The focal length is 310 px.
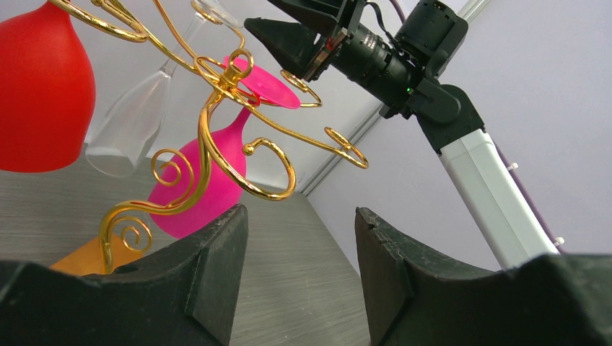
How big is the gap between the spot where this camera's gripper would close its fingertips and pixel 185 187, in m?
0.158

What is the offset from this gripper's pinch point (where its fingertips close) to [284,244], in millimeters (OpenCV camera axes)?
(-46, 145, 577)

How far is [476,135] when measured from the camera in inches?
13.15

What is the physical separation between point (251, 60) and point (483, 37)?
2.644ft

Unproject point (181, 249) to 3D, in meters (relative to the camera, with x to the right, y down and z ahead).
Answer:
(-0.036, 0.022, 0.090)

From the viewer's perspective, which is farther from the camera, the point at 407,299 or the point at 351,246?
the point at 351,246

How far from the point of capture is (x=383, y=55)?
1.159 ft

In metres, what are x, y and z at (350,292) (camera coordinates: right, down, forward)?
(0.110, 0.289, 0.765)

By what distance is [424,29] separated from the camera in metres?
0.346

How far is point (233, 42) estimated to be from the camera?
0.591 meters

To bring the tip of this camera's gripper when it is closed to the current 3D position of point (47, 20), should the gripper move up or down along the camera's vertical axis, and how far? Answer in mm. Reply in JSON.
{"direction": "up", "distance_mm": 118}

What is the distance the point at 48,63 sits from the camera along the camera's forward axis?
20.2cm

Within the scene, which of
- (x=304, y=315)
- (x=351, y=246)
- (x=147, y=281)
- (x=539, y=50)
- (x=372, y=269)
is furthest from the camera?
(x=351, y=246)

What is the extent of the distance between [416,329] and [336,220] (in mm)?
912

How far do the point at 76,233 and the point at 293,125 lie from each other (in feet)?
1.742

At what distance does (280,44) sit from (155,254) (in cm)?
29.8

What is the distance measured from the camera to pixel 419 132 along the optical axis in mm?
860

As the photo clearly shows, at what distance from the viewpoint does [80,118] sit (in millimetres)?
234

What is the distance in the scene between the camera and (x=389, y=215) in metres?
0.872

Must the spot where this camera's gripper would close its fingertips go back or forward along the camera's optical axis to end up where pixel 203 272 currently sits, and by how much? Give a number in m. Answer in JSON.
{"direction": "back", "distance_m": 0.065}

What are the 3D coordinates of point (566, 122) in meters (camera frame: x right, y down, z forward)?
(0.559, -0.113, 0.661)

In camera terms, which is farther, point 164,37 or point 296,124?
point 296,124

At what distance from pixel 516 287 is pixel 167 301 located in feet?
0.202

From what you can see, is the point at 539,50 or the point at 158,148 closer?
the point at 158,148

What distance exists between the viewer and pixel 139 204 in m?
0.283

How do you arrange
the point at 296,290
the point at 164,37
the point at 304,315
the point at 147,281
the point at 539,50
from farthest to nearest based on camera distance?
the point at 539,50
the point at 296,290
the point at 304,315
the point at 164,37
the point at 147,281

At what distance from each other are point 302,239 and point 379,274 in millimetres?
719
